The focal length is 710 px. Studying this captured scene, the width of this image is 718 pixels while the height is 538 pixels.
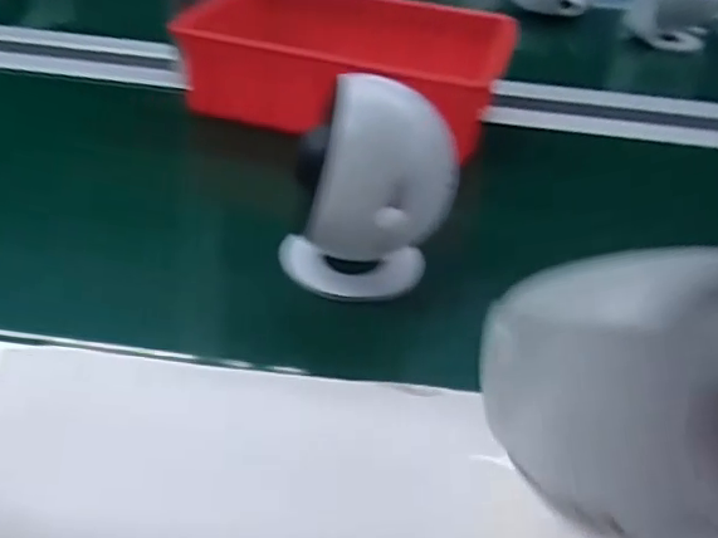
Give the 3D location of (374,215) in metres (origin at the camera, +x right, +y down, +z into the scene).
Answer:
(0.009, -0.031, 0.409)

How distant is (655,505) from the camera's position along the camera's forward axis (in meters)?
0.185

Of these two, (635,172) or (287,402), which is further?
(635,172)

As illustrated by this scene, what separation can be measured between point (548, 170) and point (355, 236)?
45.4 cm

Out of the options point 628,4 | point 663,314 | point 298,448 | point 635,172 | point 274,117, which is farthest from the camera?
point 628,4

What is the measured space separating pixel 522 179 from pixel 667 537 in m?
0.663

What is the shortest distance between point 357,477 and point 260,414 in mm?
64

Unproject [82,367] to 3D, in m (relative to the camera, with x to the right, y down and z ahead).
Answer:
(-0.146, 0.052, 0.372)

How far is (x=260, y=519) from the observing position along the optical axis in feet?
1.246

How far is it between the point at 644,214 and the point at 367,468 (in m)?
0.505

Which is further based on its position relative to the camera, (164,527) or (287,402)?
(287,402)

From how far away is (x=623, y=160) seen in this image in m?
0.767

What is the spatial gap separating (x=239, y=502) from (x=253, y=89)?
358 mm

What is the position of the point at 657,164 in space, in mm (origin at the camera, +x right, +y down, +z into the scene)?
(312, -110, 749)

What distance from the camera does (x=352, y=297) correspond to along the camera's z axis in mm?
482

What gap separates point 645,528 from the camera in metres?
0.186

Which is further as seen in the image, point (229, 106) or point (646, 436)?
point (229, 106)

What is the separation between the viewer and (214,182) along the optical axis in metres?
0.827

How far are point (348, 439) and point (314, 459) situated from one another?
0.86 inches

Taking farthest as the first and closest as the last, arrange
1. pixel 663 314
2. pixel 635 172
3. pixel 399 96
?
pixel 635 172 → pixel 399 96 → pixel 663 314

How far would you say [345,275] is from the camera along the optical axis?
1.599 feet

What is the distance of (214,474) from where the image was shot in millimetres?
382

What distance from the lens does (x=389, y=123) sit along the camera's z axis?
0.422 meters
